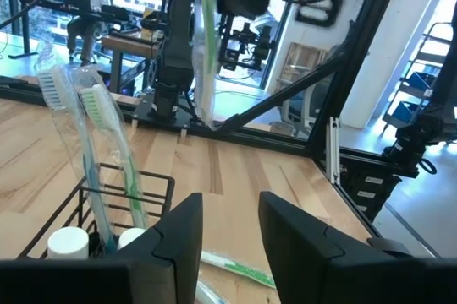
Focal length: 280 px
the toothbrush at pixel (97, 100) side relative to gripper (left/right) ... left
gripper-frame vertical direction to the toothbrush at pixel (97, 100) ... up
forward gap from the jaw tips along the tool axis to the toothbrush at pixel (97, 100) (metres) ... 0.075
